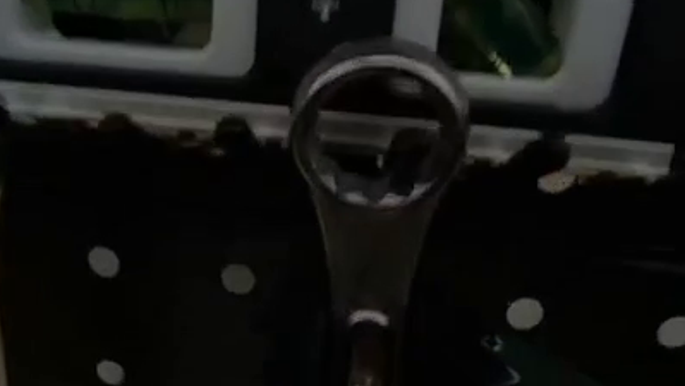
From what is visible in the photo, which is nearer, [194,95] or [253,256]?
[194,95]

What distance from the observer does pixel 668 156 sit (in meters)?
0.088

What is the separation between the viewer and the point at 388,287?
8.9 centimetres

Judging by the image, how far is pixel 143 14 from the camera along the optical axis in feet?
0.277

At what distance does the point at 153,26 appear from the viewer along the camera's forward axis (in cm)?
8.5

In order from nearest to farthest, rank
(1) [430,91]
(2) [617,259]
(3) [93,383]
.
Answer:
(1) [430,91] → (2) [617,259] → (3) [93,383]

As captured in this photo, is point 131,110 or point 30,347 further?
point 30,347

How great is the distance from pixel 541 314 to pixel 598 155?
47mm

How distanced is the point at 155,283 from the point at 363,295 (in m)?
0.061

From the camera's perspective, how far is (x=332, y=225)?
0.281 feet

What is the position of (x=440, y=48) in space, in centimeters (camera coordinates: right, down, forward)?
(1.4, -2.2, 8.5)

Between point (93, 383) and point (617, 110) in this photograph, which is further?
point (93, 383)

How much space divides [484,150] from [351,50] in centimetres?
2.6

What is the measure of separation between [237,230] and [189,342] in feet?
0.113

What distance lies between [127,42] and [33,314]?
8.2 centimetres

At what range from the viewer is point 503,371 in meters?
0.064

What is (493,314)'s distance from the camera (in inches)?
4.86

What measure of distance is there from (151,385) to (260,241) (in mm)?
53

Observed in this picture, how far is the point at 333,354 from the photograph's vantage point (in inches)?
3.58

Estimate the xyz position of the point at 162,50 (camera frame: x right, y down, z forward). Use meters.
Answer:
(-0.029, -0.023, 0.085)

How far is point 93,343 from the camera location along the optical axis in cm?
13.6

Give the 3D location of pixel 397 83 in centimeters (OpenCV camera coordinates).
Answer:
(0.8, -1.6, 8.2)

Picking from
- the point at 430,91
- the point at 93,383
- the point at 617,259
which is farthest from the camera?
the point at 93,383
